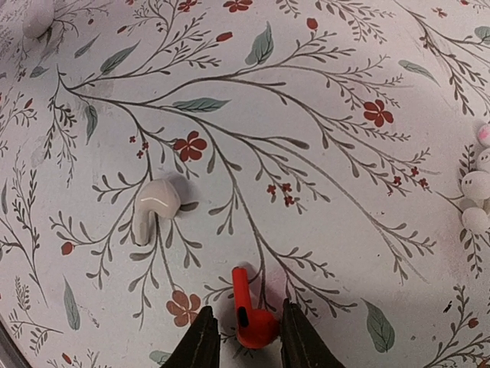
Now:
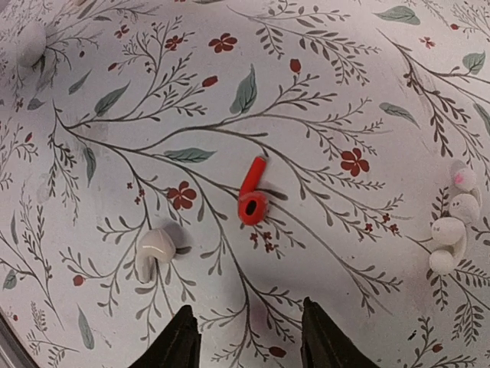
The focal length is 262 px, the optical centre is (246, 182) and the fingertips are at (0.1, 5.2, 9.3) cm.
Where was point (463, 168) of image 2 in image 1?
[486, 125]
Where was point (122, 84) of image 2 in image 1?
[131, 44]
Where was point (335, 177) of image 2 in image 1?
[359, 127]
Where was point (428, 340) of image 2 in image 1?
[464, 313]
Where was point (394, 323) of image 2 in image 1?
[429, 293]
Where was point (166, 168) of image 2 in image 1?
[174, 118]
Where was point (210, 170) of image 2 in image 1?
[223, 118]
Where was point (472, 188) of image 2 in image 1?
out of view
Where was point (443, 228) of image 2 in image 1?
[476, 181]
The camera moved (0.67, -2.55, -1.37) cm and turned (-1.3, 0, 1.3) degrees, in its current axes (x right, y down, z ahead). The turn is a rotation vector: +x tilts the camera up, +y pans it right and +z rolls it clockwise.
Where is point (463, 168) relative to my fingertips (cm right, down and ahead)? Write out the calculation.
In image 1: (486, 125)
Lens distortion: too large to triangulate
Estimated depth ≈ 9.9 cm
Right of the camera ≈ 10.9 cm
Down from the camera ≈ -0.7 cm
From the fingertips = (right, down, depth) - fingertips = (10.9, -0.7, 9.9) - (0.1, 5.2, 9.3) = (10.8, -5.9, 0.6) cm
Between the fingers? no
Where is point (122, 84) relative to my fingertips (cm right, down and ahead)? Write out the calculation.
In image 1: (131, 44)
Lens distortion: too large to triangulate
Estimated depth ≈ 15.4 cm
Right of the camera ≈ -8.3 cm
Down from the camera ≈ -6.5 cm
From the fingertips = (right, down, depth) - fingertips = (-8.3, -6.5, 15.4) - (0.1, 5.2, 9.3) = (-8.4, -11.7, 6.1) cm
Between the fingers? no
